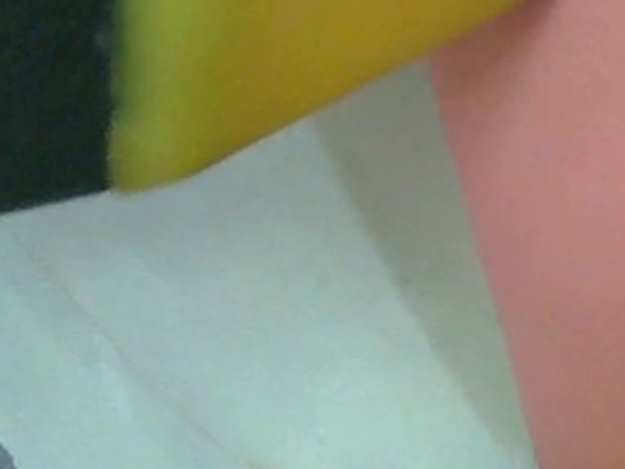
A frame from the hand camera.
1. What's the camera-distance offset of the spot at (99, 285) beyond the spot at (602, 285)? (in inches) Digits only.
3
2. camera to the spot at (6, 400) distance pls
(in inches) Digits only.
8
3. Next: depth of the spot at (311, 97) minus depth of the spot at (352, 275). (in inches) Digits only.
-2
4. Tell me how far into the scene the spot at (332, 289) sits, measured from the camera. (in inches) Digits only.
4
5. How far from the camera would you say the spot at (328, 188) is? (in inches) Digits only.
4
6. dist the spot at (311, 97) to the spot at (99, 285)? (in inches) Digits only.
4
